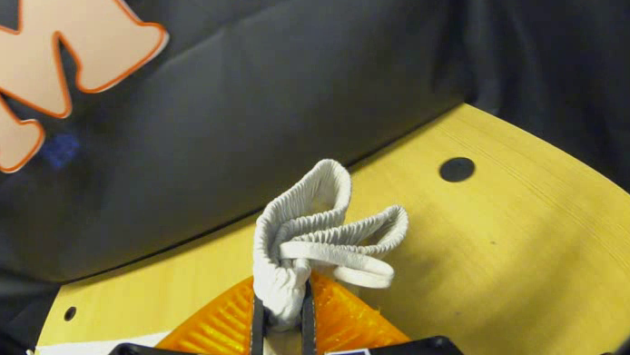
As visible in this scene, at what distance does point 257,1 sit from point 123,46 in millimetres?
166

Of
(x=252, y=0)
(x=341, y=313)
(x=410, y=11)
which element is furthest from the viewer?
(x=410, y=11)

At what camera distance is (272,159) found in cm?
38.5

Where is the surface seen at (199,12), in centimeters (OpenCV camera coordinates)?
(-12.2, -20.4, 24.9)

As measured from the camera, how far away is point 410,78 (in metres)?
0.396

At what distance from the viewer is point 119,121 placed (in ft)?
0.942

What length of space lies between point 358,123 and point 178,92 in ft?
0.805

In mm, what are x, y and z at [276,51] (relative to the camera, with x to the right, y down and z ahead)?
(-41, -164, 302)

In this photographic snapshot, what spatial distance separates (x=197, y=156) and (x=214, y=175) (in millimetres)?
40

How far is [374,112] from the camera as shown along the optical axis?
40.3cm

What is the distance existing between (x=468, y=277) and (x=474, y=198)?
12.1cm

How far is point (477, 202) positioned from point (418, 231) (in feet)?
0.284

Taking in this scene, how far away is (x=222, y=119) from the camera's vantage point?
1.078 feet

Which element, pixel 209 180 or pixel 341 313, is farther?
pixel 209 180

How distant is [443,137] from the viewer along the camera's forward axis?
44.4 cm

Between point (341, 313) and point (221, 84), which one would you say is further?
point (221, 84)

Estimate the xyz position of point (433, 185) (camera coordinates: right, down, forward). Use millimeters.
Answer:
(164, 15, 379)

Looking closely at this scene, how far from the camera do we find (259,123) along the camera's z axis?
1.138ft

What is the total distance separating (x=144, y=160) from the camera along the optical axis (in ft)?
1.068

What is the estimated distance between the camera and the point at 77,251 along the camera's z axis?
377 millimetres

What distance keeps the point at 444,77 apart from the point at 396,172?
20.0 cm

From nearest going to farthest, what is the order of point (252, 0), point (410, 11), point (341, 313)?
point (341, 313), point (252, 0), point (410, 11)
